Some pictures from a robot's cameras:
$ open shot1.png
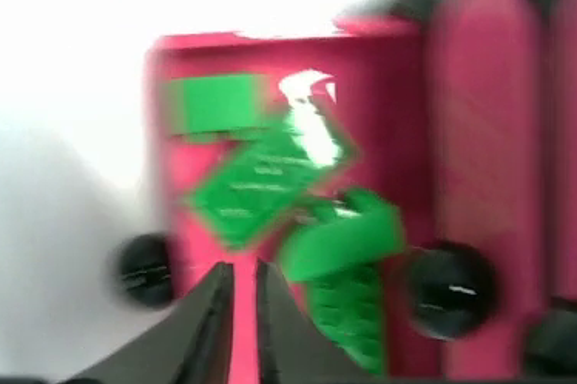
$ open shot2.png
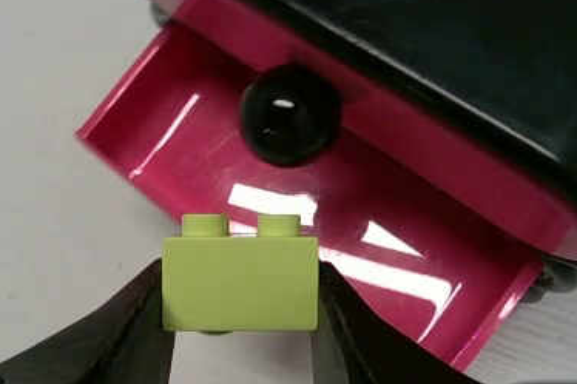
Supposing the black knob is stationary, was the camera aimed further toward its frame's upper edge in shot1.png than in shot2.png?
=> yes
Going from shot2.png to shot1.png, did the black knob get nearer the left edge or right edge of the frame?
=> right edge
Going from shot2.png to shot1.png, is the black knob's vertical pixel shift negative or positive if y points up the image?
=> negative
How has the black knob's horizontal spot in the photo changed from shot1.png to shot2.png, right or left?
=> left
